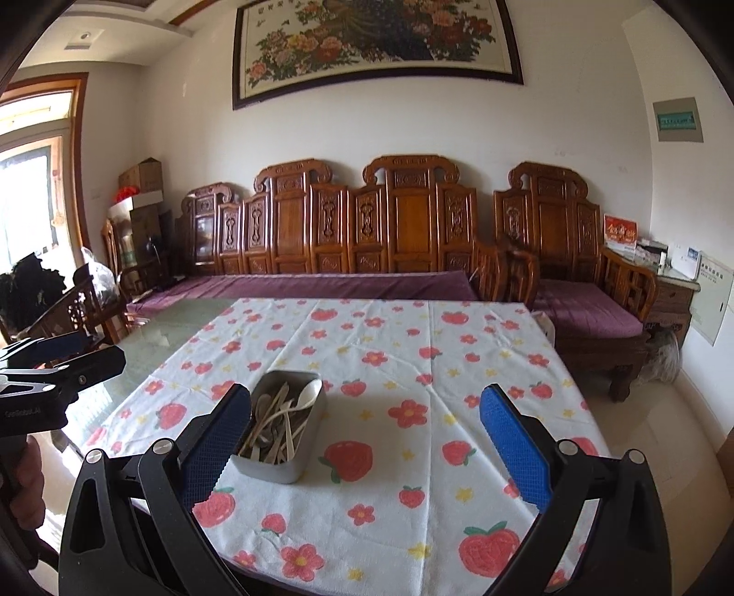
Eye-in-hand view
What is the depth value of pixel [239, 274]? Answer in m. Roughly is fine. Answer in JSON. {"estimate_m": 1.7}
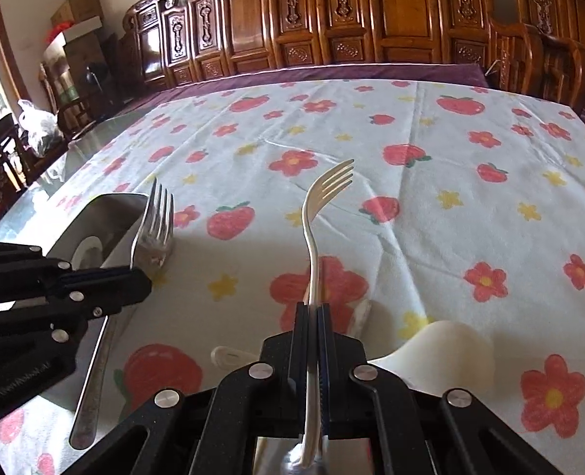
What is the depth value of pixel [316, 168]? Answer in m. Roughly is fine. Answer in JSON. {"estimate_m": 0.3}
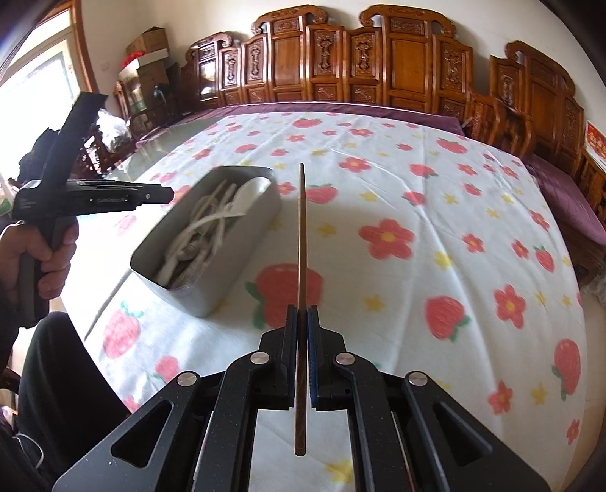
What is the depth value of pixel [152, 136]? Answer in m. Roughly is fine. Answer in JSON. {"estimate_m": 1.2}
